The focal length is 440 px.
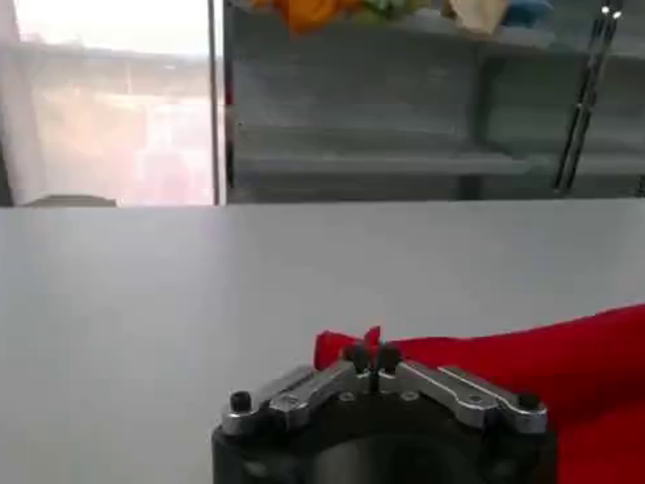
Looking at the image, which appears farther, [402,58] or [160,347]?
[402,58]

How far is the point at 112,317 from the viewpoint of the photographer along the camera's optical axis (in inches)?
12.32

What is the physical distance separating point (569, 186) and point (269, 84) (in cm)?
96.0

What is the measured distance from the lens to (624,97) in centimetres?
176.9

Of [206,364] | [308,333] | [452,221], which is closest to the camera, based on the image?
[206,364]

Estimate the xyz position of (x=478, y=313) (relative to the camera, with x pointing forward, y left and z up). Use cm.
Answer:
(35.0, -12.9, -5.9)

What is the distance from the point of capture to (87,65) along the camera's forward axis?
142.2cm

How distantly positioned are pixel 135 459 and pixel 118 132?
1510mm

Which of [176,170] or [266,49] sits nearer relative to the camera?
[266,49]

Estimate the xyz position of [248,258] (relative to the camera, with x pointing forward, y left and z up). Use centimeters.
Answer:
(41.7, 6.9, -1.6)

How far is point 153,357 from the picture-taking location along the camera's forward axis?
0.276 m

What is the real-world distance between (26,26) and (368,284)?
151.6cm

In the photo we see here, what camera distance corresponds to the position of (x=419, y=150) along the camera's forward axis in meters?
1.315

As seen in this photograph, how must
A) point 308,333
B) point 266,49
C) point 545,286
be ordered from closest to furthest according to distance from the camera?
point 308,333
point 545,286
point 266,49

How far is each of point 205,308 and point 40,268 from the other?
15.6 centimetres

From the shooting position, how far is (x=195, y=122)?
1537 mm

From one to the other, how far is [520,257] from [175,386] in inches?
14.76

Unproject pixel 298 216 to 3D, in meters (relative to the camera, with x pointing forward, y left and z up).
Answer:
(0.536, 0.028, 0.031)

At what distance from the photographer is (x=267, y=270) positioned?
399mm

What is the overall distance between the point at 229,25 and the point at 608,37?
95.6cm

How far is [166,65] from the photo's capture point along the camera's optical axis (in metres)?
1.451

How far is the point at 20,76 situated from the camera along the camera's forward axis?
4.607 feet

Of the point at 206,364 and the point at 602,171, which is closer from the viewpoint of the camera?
the point at 206,364
